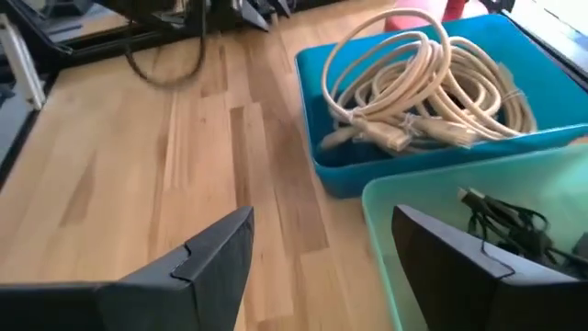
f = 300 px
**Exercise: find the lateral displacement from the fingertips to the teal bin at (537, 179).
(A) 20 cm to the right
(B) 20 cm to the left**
A

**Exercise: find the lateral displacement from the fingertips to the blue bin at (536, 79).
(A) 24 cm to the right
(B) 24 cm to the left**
A

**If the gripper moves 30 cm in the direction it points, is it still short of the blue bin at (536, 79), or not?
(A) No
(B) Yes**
A

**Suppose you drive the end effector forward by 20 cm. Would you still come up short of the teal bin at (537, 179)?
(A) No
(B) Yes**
A

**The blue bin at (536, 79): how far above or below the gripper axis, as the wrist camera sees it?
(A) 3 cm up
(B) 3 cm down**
A

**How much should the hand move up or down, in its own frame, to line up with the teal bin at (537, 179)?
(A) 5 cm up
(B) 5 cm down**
B

